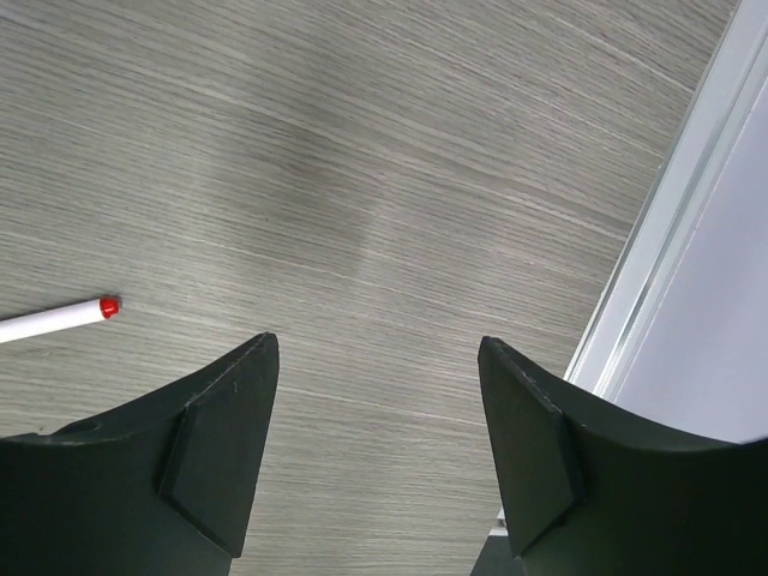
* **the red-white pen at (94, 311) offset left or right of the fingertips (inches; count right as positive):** -5.1
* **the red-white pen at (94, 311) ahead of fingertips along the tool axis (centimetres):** 4.3
